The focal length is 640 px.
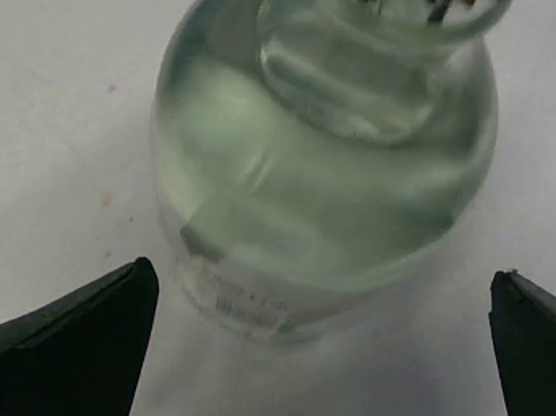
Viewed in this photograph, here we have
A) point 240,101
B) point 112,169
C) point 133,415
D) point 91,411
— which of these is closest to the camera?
point 240,101

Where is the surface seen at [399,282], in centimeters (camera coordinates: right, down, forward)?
(4.3, 2.6, 22.0)

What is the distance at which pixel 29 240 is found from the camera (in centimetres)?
20.8

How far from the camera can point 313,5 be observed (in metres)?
0.077

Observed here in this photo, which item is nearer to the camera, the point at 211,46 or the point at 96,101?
the point at 211,46

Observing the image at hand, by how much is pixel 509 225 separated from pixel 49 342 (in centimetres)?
17.9

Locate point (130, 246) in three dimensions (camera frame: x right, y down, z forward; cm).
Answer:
(-4.7, 1.3, 21.2)

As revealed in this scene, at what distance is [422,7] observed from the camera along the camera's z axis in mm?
63

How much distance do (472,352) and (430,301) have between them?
23mm

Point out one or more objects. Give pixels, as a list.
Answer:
- bottle (326,154)

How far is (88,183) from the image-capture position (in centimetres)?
21.6

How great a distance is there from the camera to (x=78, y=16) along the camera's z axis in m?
0.234

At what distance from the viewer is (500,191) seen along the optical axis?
9.29 inches

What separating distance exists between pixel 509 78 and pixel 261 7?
188 mm

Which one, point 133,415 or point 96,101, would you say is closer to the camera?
point 133,415

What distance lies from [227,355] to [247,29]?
0.132m

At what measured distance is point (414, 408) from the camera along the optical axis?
208 mm

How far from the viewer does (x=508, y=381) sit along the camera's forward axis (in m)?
0.129
